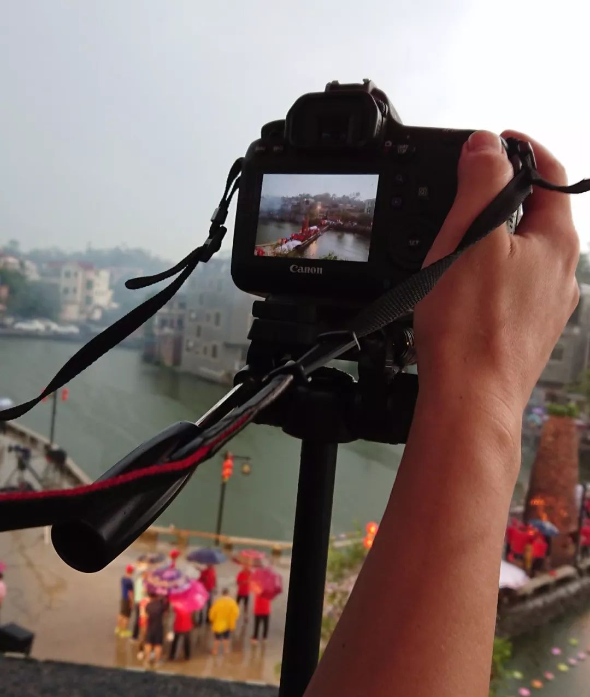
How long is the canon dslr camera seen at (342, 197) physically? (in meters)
0.140m, roughly.

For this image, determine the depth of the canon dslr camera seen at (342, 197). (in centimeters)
45.2cm from the camera.

